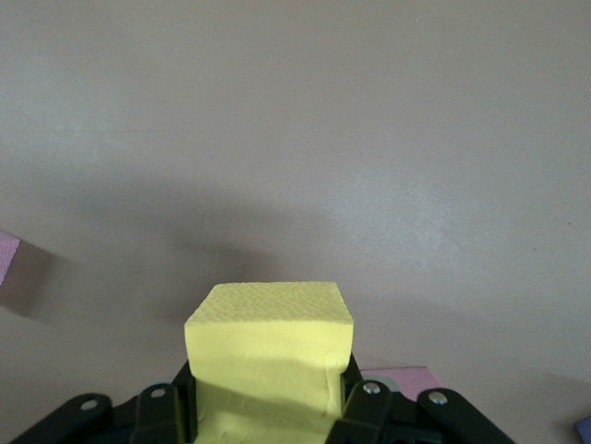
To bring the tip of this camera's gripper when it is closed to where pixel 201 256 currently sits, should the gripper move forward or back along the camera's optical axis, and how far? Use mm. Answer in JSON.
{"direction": "forward", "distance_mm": 140}

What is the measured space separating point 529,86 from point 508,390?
25.9 centimetres

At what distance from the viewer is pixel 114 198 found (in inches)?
11.98

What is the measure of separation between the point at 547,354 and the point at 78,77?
1.526ft

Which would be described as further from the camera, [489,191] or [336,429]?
[489,191]

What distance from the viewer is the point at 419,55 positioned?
0.982 ft

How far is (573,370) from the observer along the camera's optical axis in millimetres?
302

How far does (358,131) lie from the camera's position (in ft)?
0.99

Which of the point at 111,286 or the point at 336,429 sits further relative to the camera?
the point at 111,286

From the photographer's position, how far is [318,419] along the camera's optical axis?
0.12 metres

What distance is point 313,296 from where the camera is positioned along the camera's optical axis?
15.1cm

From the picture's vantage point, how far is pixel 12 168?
0.30m

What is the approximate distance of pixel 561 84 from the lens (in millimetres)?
299

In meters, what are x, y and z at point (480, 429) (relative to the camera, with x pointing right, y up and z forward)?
(0.048, -0.054, 0.093)

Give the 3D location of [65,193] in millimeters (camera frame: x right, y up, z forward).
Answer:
(-200, 26, 305)

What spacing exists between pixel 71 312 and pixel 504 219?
1.244 ft

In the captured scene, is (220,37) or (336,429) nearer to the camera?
(336,429)

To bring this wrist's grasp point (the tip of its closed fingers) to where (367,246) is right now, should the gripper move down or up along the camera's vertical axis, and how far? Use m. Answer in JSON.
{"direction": "up", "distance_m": 0.040}

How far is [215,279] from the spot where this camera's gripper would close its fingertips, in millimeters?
153

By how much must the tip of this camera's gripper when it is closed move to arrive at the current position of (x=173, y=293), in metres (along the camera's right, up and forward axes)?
(-0.096, 0.000, 0.141)

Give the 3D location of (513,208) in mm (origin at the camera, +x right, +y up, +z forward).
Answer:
(183, 13, 301)

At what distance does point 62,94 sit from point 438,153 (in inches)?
12.77

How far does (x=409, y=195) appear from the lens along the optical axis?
30.1cm

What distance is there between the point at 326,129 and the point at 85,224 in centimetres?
22.2

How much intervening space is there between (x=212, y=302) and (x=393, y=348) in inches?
8.31
